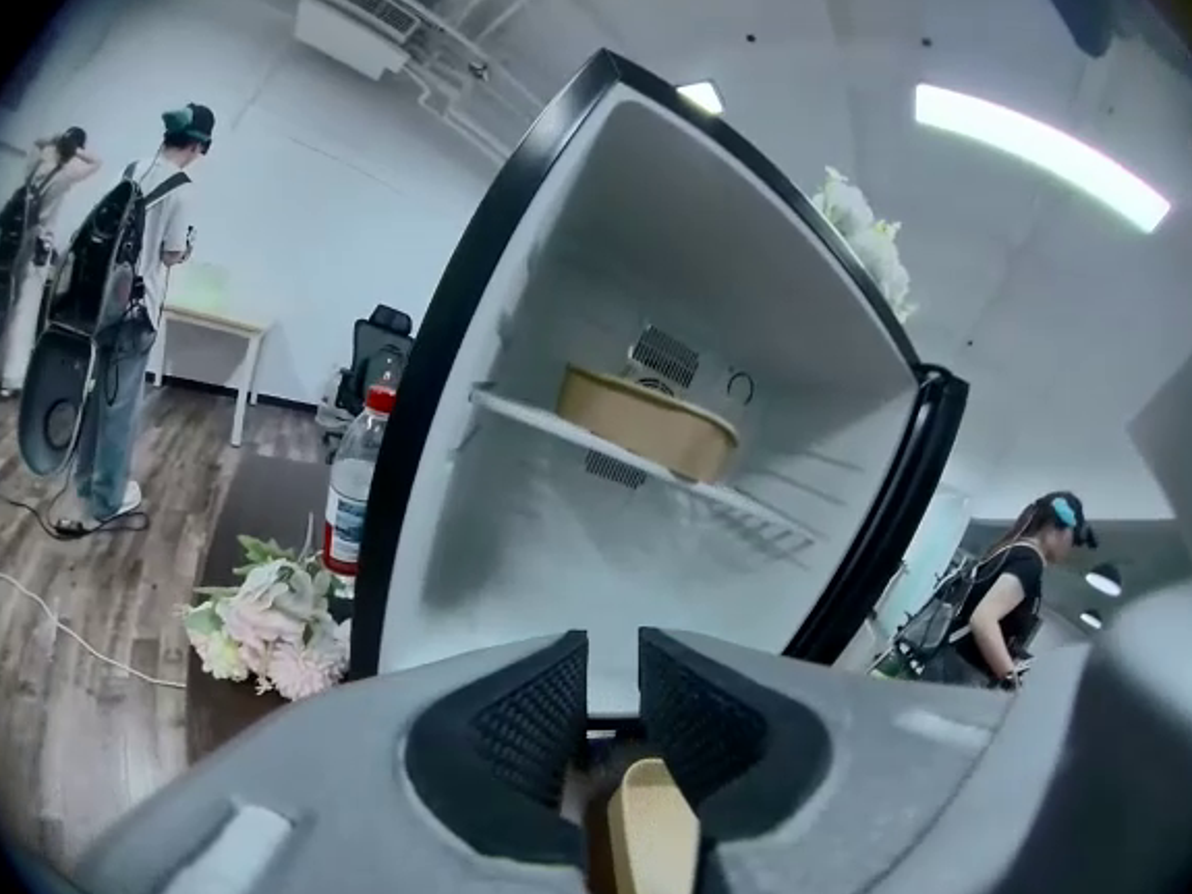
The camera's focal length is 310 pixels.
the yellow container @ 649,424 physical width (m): 0.05
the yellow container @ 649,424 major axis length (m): 0.15
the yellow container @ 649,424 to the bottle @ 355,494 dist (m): 0.27
